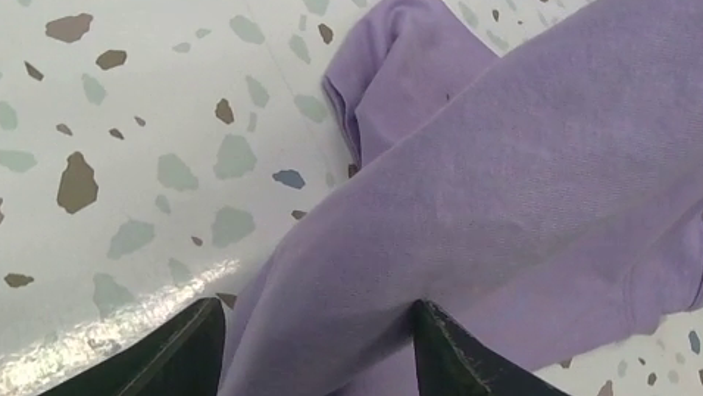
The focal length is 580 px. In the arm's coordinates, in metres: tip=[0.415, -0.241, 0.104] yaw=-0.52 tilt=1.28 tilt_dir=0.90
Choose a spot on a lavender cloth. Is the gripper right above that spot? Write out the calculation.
Lavender cloth: at (580, 155)
Where the gripper would land: (317, 312)
Gap right in the picture ≈ 0.050 m
Gap up in the picture ≈ 0.036 m
Picture right, in the arm's axes = (cos(yaw), sin(yaw)) = (cos(-0.52), sin(-0.52)) = (0.868, -0.497)
Picture up, in the arm's axes = (-sin(yaw), cos(yaw)) = (0.497, 0.868)
Move = gap right · picture right + gap up · picture up = 0.050 · (0.868, -0.497) + 0.036 · (0.497, 0.868) = (0.061, 0.006) m
Target = tip + move = (0.415, -0.241) + (0.061, 0.006) = (0.476, -0.235) m
Distance to move = √(0.061² + 0.006²) = 0.061 m
Lined up (within 0.02 m)? 0.061 ≥ 0.02, so no
